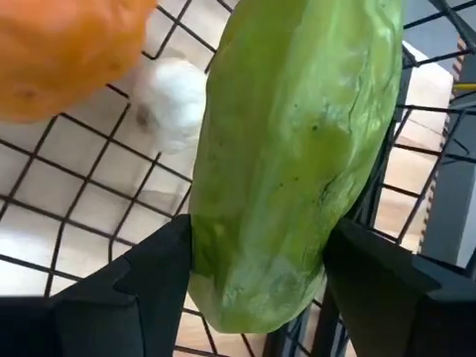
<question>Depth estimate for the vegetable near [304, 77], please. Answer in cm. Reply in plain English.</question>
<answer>Maybe 7.0 centimetres.</answer>
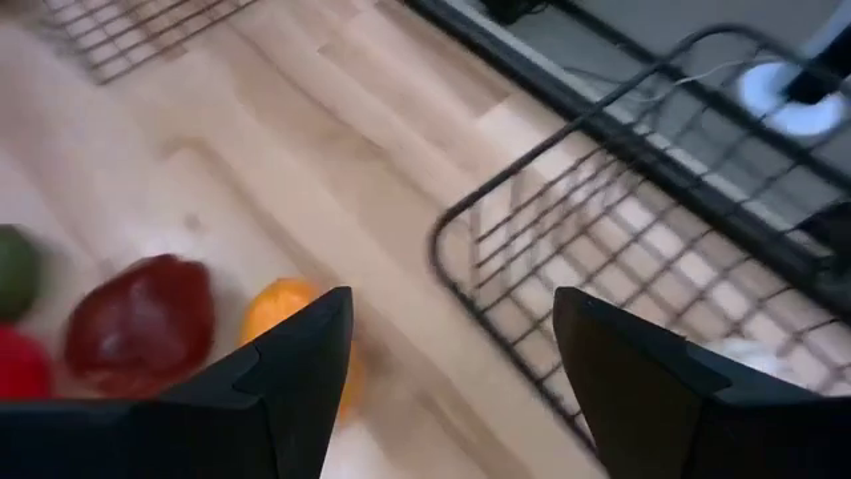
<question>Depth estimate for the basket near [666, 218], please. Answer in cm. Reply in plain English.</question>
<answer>Maybe 31.5 centimetres.</answer>
